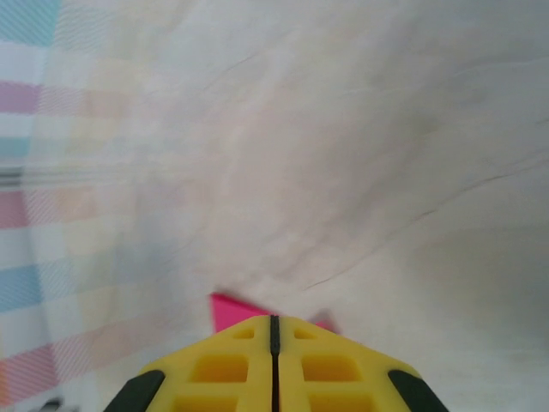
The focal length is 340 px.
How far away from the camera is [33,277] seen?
2.387 ft

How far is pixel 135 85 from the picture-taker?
238 millimetres

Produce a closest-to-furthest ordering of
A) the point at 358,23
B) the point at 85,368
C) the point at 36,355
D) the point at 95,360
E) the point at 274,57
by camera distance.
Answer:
the point at 358,23
the point at 274,57
the point at 95,360
the point at 85,368
the point at 36,355

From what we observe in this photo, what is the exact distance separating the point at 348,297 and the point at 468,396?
0.149 ft

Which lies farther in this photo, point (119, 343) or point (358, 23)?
point (119, 343)

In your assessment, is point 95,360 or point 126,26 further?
point 95,360

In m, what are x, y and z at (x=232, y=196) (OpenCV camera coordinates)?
(-0.019, -0.005, 0.170)

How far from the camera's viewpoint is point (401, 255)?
0.107 meters

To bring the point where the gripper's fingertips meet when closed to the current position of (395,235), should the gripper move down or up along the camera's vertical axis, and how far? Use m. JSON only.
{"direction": "up", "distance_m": 0.026}

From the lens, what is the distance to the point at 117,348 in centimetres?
34.6

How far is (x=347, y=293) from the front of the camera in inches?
4.90

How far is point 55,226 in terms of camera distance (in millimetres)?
503

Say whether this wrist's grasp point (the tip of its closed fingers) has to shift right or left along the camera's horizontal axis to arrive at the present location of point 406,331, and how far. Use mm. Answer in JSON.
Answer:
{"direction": "right", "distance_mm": 43}

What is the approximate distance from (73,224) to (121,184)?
7.34 inches

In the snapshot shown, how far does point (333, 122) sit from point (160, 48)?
0.462 ft

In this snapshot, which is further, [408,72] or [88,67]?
[88,67]

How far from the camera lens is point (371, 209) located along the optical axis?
114mm

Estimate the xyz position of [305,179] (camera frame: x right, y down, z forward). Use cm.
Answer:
(1.4, -1.1, 13.3)

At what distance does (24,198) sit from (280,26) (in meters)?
0.775

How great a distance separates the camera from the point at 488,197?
0.288ft

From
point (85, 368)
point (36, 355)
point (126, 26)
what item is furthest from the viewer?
point (36, 355)

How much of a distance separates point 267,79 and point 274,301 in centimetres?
9.9

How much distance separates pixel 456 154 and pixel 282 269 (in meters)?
0.084

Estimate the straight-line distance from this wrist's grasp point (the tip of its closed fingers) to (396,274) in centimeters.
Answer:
4.5

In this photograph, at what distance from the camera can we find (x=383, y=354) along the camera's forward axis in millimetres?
68

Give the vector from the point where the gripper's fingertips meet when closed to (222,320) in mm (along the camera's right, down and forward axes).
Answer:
(-28, 27, 92)

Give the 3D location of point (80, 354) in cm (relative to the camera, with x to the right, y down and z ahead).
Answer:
(-27.3, 21.2, 48.0)
